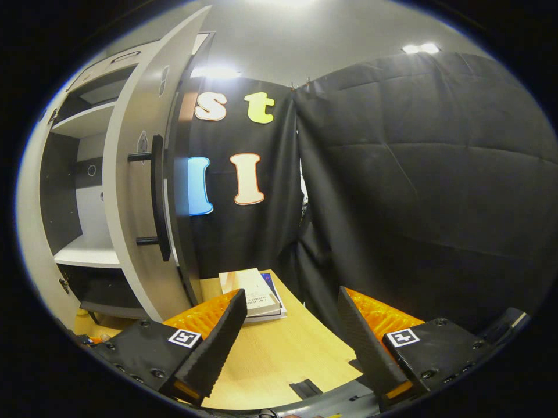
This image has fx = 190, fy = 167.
Q: If I drew a straight line from the surface at (283, 248) to the surface at (424, 213), how long would it be?
A. 48.9 cm
B. 16.5 cm
C. 28.4 cm
D. 84.2 cm
A: D
Q: The surface at (424, 213): more than 82 cm from the lens or not?
A. Yes
B. No
A: B
Q: camera to the surface at (283, 248) distance pls
A. 921.8 cm
B. 227.5 cm
C. 457.9 cm
D. 113.0 cm
A: D
Q: How far back from the lens is the surface at (271, 102)?
A. 101.1 cm
B. 46.4 cm
A: A
Q: Is the surface at (283, 336) in front of the surface at (334, 129), as seen from the camera?
A. No
B. Yes
A: B
Q: camera distance: the surface at (179, 328) less than the surface at (451, 198)?
A. Yes
B. No
A: A
Q: Give an estimate of the distance between the surface at (271, 102) and the surface at (451, 198).
A. 113.3 cm
B. 229.6 cm
A: A
